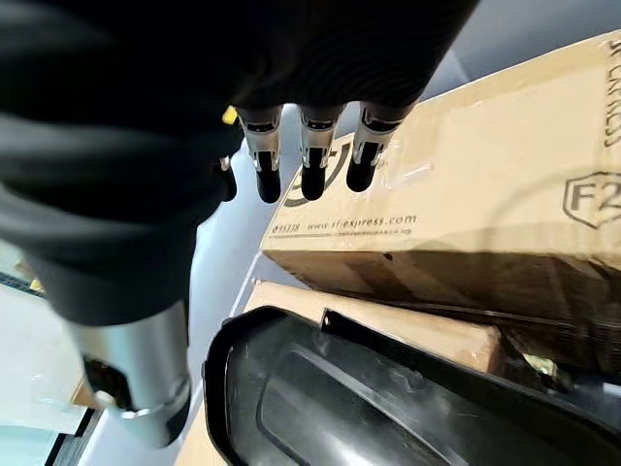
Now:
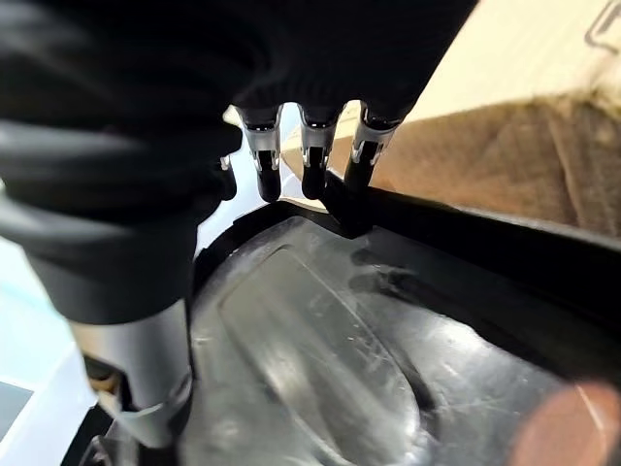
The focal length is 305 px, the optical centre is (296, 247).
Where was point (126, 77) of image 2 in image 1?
on the gripper
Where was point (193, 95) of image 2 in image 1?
on the gripper
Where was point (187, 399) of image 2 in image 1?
on the gripper
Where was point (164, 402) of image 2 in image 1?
on the gripper
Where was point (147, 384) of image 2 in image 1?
on the gripper
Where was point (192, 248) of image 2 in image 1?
on the gripper
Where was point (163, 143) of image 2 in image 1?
on the gripper
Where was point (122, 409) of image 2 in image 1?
on the gripper
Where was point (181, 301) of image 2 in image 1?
on the gripper
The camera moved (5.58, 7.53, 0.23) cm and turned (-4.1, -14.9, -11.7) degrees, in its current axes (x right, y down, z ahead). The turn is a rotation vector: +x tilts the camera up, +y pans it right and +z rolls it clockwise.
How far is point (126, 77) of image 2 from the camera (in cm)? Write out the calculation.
Match in image 1: it moves with the camera, so can't triangulate
Depth by eye ≈ 4.0 cm
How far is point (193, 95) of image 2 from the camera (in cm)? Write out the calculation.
Match in image 1: it moves with the camera, so can't triangulate
Depth by eye ≈ 4.8 cm
